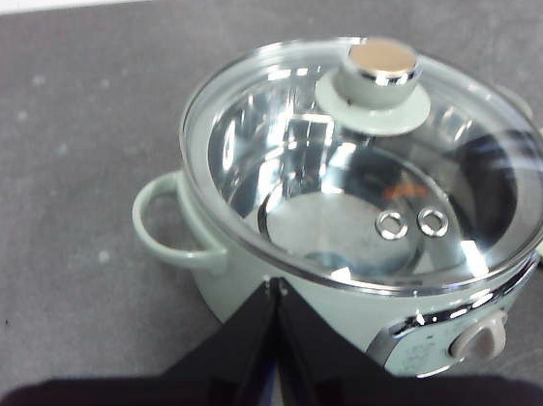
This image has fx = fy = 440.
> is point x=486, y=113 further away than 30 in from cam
No.
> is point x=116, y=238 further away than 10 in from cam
Yes.
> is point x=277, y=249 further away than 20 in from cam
No.
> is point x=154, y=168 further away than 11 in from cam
Yes.
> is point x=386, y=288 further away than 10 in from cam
No.
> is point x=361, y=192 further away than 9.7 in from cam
Yes.
